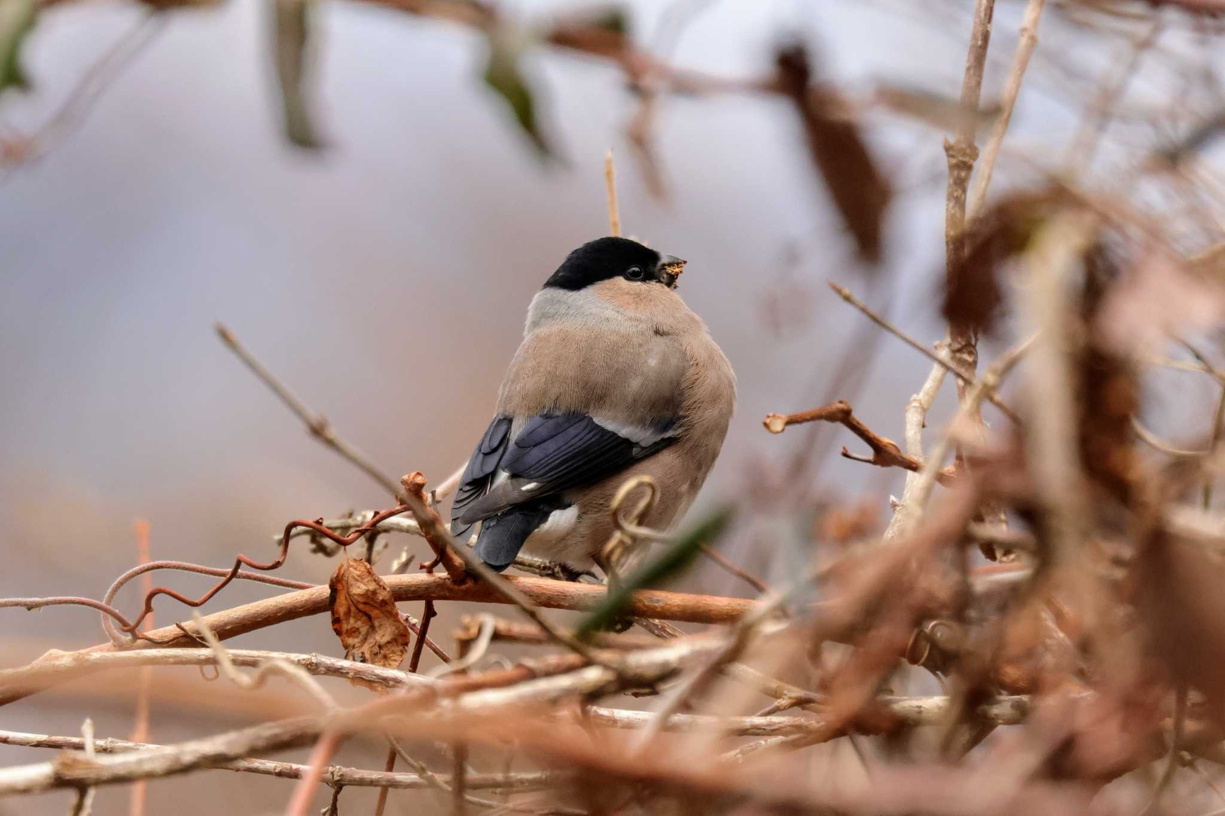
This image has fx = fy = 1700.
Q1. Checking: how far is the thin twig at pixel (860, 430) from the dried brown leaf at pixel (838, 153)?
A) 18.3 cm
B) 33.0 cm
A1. A) 18.3 cm

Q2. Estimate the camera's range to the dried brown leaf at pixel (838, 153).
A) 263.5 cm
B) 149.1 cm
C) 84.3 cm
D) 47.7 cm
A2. D) 47.7 cm

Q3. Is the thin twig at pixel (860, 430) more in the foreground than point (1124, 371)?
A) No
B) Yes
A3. A) No

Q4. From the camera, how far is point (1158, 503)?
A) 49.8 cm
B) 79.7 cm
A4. A) 49.8 cm

